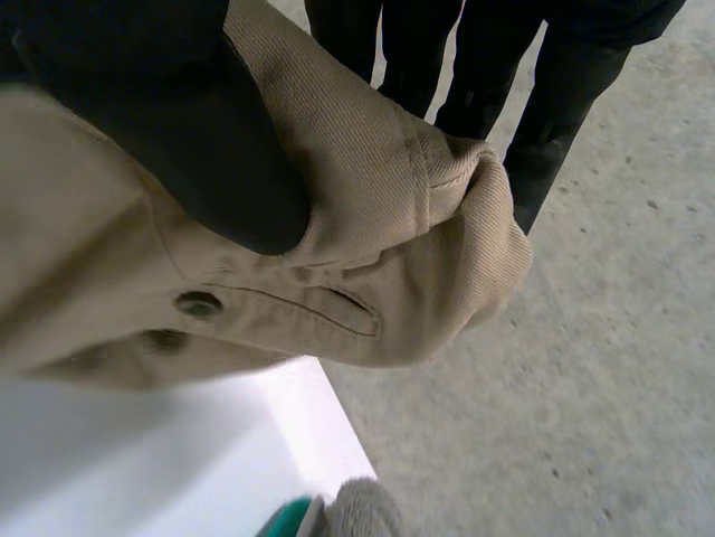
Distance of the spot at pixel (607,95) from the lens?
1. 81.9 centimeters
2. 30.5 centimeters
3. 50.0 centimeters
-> 3. 50.0 centimeters
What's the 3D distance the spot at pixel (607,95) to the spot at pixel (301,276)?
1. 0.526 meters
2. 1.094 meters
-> 1. 0.526 meters
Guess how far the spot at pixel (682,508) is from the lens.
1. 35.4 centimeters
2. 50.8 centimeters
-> 2. 50.8 centimeters
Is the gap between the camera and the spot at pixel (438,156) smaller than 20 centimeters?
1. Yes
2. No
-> 1. Yes
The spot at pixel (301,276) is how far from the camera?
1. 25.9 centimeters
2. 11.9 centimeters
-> 2. 11.9 centimeters
